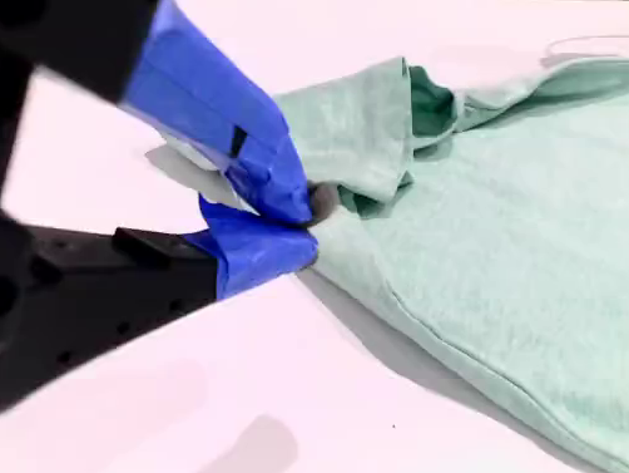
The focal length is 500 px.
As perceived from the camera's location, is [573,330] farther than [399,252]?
No

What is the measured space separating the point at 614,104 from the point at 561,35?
0.421 ft

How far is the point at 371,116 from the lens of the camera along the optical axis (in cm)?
20.8

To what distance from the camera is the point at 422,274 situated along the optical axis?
0.15 metres

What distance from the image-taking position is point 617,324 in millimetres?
125

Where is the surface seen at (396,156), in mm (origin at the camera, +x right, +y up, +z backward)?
(32, 31, -193)

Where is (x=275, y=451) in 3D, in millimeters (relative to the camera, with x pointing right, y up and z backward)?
(-9, -51, -116)

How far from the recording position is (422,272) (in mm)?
152

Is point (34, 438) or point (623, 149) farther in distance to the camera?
point (623, 149)

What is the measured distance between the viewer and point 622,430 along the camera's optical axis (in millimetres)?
101

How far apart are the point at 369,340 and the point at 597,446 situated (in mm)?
62

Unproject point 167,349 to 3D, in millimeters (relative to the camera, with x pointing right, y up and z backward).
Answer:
(-45, -35, -151)

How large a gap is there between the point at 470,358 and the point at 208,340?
0.255 feet

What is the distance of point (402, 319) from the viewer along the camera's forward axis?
133 millimetres

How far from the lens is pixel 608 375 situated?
0.11 metres

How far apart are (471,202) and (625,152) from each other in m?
0.07

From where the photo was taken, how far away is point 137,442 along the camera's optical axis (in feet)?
0.41

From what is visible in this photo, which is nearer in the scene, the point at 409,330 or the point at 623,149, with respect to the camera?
the point at 409,330

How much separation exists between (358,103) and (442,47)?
0.579 ft

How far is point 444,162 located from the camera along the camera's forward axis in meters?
0.21

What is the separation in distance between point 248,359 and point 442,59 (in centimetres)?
26.4
